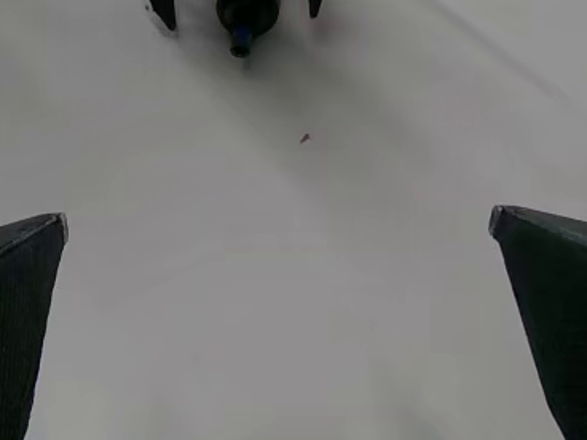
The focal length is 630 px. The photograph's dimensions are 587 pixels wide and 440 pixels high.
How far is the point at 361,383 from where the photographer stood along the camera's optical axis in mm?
224

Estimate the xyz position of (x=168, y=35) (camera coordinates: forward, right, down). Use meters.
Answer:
(0.312, -0.064, -0.095)

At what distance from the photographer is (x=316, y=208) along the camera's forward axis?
10.54 inches

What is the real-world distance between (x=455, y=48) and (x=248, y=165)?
0.453 feet

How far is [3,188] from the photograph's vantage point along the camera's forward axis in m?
0.25

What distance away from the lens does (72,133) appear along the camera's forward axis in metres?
0.27

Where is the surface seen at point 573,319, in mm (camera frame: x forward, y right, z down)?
(86, 36, 13)

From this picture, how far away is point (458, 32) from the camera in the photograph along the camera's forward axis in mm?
342

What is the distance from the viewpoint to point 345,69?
1.039 ft

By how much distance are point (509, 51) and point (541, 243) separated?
0.898 ft

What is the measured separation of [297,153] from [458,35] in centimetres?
12.5

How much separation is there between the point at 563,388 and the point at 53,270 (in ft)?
0.24

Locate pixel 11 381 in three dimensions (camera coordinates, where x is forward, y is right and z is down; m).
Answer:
(0.075, -0.035, 0.020)

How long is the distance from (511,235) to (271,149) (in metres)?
0.19

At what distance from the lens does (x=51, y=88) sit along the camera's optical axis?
28.5cm

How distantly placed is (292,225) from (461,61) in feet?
0.46

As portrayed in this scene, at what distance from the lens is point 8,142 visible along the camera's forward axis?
266mm

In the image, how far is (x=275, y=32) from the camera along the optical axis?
324 millimetres
